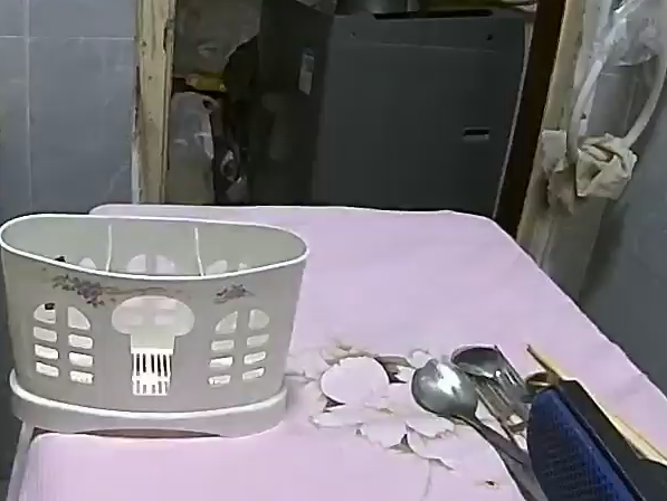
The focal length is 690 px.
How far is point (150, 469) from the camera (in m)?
0.398
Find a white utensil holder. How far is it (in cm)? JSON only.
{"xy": [141, 320], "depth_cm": 38.6}
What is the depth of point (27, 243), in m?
0.420
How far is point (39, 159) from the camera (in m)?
0.995
